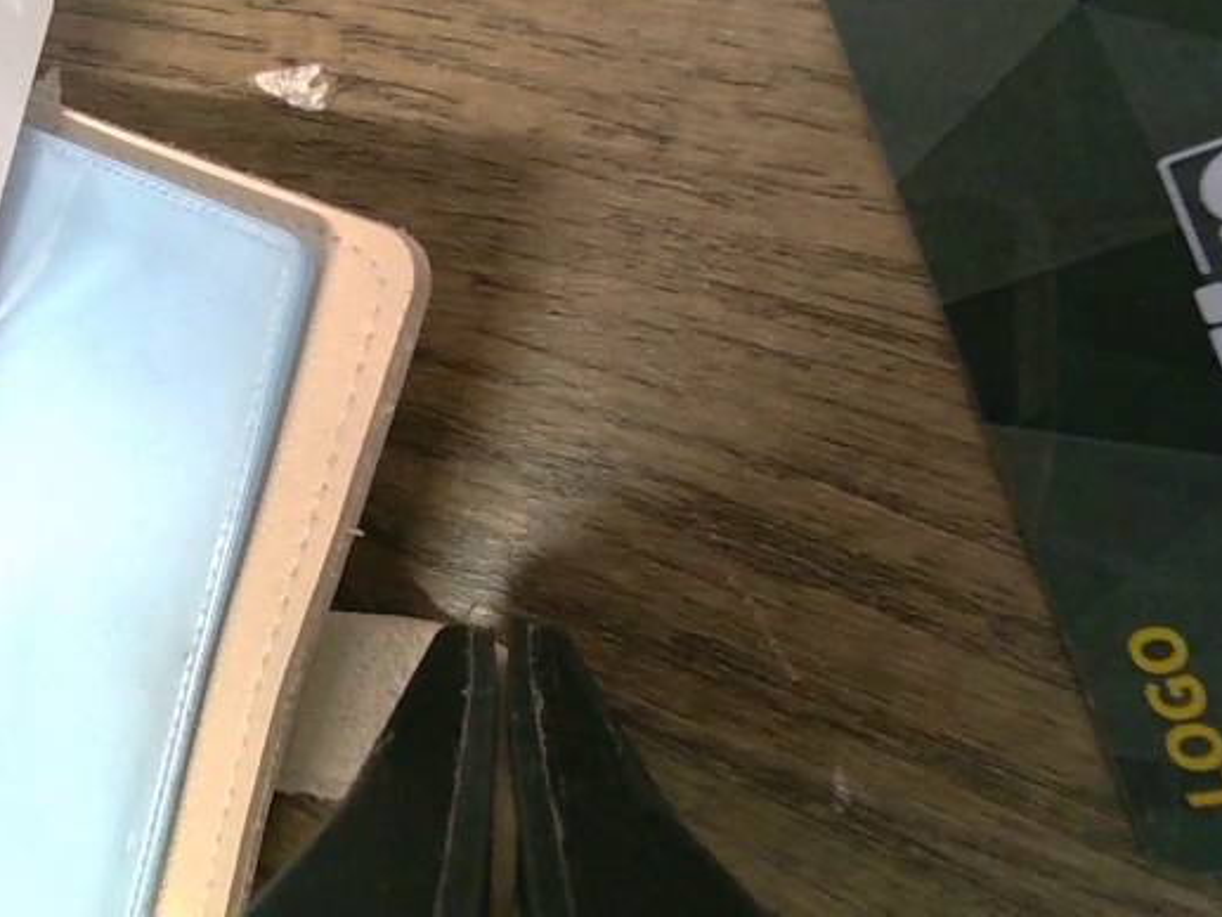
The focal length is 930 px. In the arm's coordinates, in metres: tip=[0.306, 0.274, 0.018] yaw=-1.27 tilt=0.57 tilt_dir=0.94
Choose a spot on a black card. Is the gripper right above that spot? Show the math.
Black card: pixel (1043, 36)
Going straight down, the gripper lands at: (507, 676)
Gap right in the image ≈ 0.049 m
Gap up in the image ≈ 0.061 m
Image right, in the arm's axes = (cos(yaw), sin(yaw)) = (cos(-1.27), sin(-1.27)) = (0.296, -0.955)
Image up, in the arm's axes = (-sin(yaw), cos(yaw)) = (0.955, 0.296)
Move = gap right · image right + gap up · image up = 0.049 · (0.296, -0.955) + 0.061 · (0.955, 0.296) = (0.073, -0.029) m
Target = tip + move = (0.306, 0.274) + (0.073, -0.029) = (0.379, 0.245) m
Length of the move = √(0.073² + (-0.029)²) = 0.079 m
Lined up (within 0.02 m)? 0.079 ≥ 0.02, so no
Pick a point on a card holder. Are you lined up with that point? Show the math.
Card holder: pixel (29, 686)
Going straight down, the gripper lands at: (507, 676)
Gap right in the image ≈ -0.051 m
Gap up in the image ≈ -0.003 m
Image right, in the arm's axes = (cos(yaw), sin(yaw)) = (cos(-1.27), sin(-1.27)) = (0.296, -0.955)
Image up, in the arm's axes = (-sin(yaw), cos(yaw)) = (0.955, 0.296)
Move = gap right · image right + gap up · image up = -0.051 · (0.296, -0.955) + (-0.003) · (0.955, 0.296) = (-0.018, 0.048) m
Target = tip + move = (0.306, 0.274) + (-0.018, 0.048) = (0.288, 0.322) m
Length of the move = √((-0.018)² + 0.048²) = 0.051 m
Lined up (within 0.02 m)? 0.051 ≥ 0.02, so no
